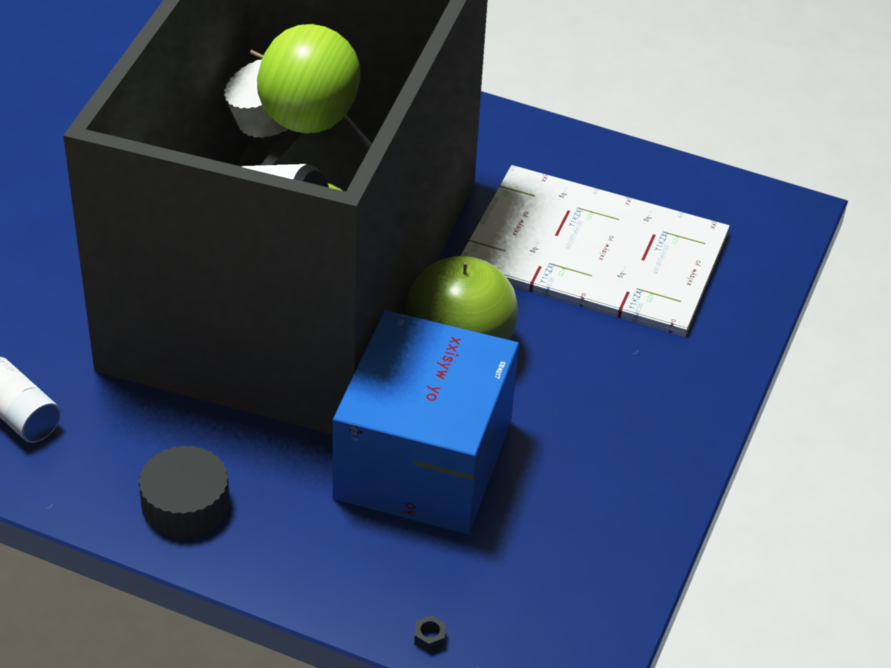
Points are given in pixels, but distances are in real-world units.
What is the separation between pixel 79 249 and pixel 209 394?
145mm

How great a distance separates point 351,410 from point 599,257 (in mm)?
309

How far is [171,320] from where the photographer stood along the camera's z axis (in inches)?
50.42

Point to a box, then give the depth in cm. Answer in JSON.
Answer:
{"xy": [424, 421], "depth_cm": 121.3}

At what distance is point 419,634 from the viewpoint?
118.1 centimetres

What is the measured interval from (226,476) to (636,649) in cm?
29.7

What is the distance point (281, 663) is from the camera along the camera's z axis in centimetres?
224.2

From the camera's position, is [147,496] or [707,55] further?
[707,55]

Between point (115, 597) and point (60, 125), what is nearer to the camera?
point (60, 125)

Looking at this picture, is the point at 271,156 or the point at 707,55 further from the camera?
the point at 707,55

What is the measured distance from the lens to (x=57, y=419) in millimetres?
1296

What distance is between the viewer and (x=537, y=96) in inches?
120.21

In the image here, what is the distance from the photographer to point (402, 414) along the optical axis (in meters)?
1.217

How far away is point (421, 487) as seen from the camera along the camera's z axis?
4.044ft

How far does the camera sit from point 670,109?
3045 millimetres

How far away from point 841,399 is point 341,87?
1.473 metres

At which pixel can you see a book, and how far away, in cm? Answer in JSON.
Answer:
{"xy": [598, 249], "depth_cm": 144.8}

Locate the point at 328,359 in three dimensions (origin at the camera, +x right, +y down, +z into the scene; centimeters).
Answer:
(-8.0, 1.7, 125.9)

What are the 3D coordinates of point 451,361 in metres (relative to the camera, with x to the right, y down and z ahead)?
(0.004, 0.018, 1.253)
